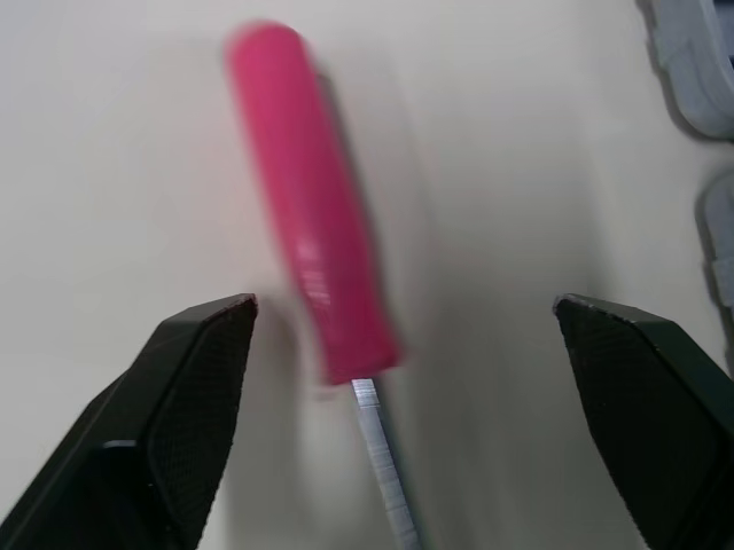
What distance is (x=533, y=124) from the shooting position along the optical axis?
132mm

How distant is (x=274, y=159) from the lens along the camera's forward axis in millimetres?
100

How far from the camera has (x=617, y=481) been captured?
0.077m

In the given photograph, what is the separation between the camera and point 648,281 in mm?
123

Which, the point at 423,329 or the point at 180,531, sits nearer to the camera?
the point at 180,531

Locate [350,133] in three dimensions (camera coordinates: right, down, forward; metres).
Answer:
(-0.005, -0.037, 0.121)

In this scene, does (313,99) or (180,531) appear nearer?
(180,531)

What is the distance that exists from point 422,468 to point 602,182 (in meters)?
0.093

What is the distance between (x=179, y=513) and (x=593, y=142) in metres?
0.136

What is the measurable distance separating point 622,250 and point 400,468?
0.083 metres

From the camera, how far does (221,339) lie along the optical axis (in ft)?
0.259

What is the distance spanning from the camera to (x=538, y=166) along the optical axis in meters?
0.128

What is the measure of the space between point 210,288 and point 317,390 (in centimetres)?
3.4

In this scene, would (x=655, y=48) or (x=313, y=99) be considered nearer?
(x=313, y=99)

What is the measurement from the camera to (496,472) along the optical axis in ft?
0.340

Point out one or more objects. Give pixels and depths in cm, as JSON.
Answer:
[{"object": "pink-handled screwdriver", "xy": [312, 269], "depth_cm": 9.9}]

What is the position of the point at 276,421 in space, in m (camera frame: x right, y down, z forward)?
(-0.020, 0.033, 0.100)

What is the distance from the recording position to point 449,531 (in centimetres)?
10.0
